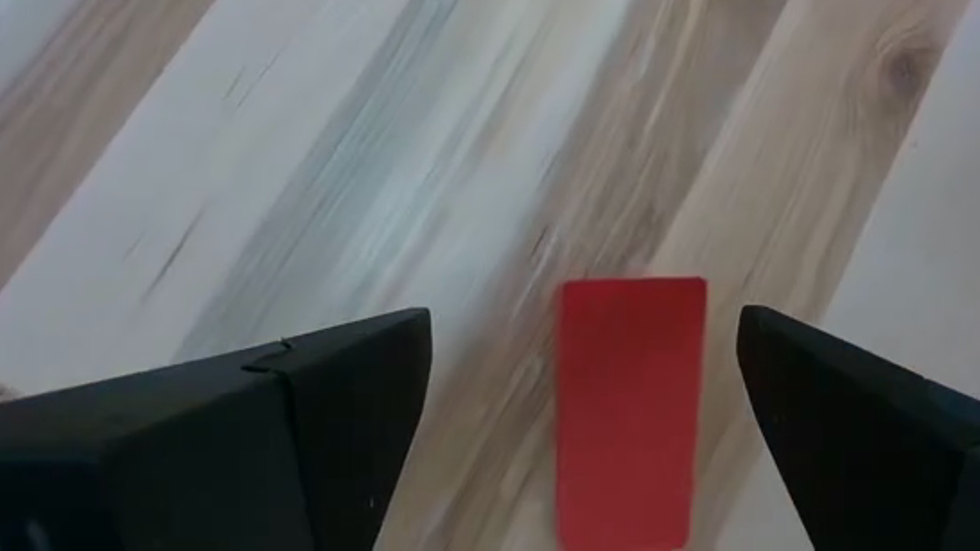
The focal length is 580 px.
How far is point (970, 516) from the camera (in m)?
0.057
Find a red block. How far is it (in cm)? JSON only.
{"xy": [629, 341], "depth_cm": 14.1}
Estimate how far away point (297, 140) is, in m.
0.150
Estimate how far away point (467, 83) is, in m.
0.155
